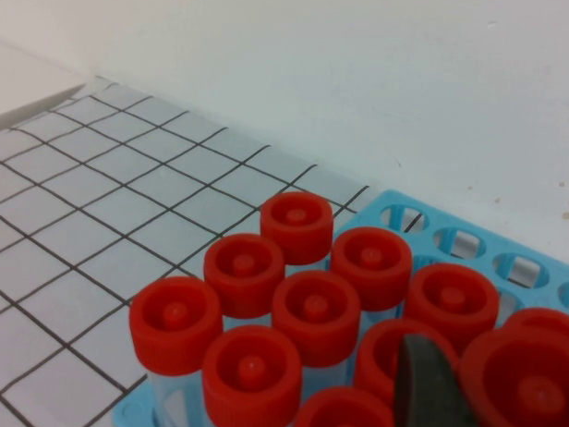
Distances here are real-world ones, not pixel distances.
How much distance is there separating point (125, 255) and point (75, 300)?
0.043 metres

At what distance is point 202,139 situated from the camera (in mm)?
457

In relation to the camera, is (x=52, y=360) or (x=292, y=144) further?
(x=292, y=144)

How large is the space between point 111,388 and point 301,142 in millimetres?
235

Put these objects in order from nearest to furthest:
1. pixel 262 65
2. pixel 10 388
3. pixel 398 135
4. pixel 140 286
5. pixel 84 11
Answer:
pixel 10 388, pixel 140 286, pixel 398 135, pixel 262 65, pixel 84 11

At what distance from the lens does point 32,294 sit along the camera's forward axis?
31.0cm

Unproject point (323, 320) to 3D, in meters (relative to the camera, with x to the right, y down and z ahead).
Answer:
(0.012, 0.032, 0.166)

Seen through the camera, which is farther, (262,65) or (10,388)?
(262,65)

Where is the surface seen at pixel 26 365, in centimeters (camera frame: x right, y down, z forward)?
(-12.6, 7.4, 27.1)

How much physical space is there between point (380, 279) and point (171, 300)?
6.5 cm

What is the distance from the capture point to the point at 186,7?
43.5cm

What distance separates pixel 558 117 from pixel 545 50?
0.037 m

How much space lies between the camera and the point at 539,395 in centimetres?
10.7

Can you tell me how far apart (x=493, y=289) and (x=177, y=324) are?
9.7 centimetres

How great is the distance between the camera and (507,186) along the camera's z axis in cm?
34.0

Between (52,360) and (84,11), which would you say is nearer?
(52,360)

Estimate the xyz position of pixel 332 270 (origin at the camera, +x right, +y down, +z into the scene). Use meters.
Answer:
(0.016, 0.019, 0.186)

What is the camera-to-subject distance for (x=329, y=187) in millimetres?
404

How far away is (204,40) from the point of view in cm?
44.0

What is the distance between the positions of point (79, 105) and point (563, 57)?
389 mm

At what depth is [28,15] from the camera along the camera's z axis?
22.73 inches

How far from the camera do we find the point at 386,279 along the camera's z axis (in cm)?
17.7

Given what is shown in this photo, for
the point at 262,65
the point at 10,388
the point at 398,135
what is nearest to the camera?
the point at 10,388
